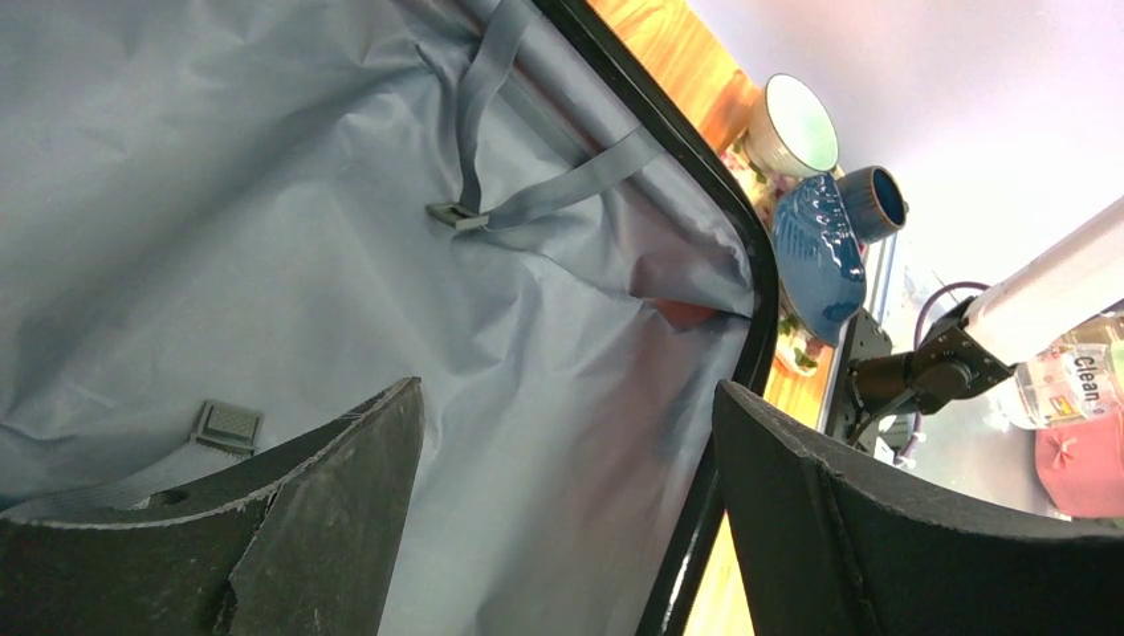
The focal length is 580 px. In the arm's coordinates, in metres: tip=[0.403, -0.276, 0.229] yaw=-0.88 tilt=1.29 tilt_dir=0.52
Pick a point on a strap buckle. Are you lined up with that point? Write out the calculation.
Strap buckle: at (228, 424)
Where the gripper would land, going straight down: (386, 460)
Error right in the picture ≈ -0.074 m
Error up in the picture ≈ 0.011 m
Picture right, in the arm's axes = (cos(yaw), sin(yaw)) = (cos(-0.88), sin(-0.88)) = (0.637, -0.771)
Picture up, in the arm's axes = (-sin(yaw), cos(yaw)) = (0.771, 0.637)
Move = error right × picture right + error up × picture up = -0.074 × (0.637, -0.771) + 0.011 × (0.771, 0.637) = (-0.039, 0.064) m
Target = tip + move = (0.403, -0.276) + (-0.039, 0.064) = (0.364, -0.212) m
Length of the move = √((-0.039)² + 0.064²) = 0.075 m
Lined up (within 0.02 m)? 0.075 ≥ 0.02, so no
